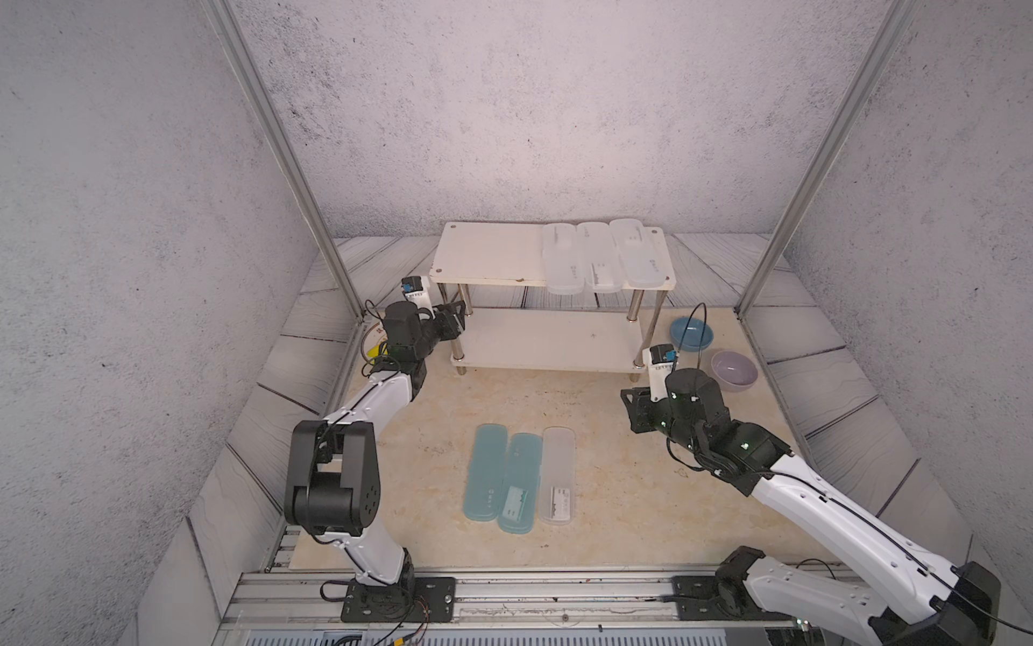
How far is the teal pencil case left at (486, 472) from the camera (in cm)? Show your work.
Real size ≈ 22.1 cm
Edge pixels: (480, 521), (492, 423)
Apparent size = √((492 - 480)² + (521 - 423)²) = 99 px
Focal length ≈ 410 px
Distance from the camera = focal length × real size / apparent size = 410 × 22.1 / 99 = 91.5 cm
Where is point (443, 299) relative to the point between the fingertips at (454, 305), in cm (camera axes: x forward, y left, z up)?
-3.5, 1.8, 1.0
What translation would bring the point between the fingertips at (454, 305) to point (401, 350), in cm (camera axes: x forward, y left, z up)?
-19.4, 5.8, -9.6
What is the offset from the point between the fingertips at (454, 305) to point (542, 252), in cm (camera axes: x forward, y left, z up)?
-6.2, -19.5, 10.5
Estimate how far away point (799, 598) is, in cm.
55.1
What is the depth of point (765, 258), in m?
1.117
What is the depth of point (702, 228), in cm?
107.1
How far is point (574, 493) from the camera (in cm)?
86.9
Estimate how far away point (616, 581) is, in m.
0.780
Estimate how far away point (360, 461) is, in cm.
47.7
